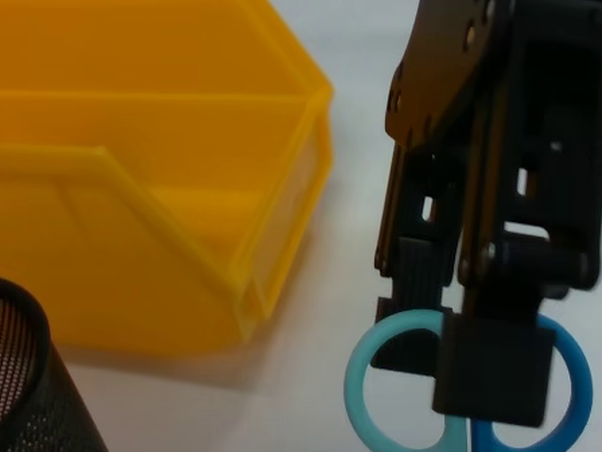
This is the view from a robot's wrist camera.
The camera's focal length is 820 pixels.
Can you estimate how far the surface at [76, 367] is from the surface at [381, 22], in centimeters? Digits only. 32.6
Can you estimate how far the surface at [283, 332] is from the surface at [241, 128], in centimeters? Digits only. 10.8
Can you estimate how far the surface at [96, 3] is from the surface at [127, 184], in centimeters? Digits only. 14.9
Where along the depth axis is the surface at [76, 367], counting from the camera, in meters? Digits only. 0.355
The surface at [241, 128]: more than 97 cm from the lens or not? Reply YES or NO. NO.
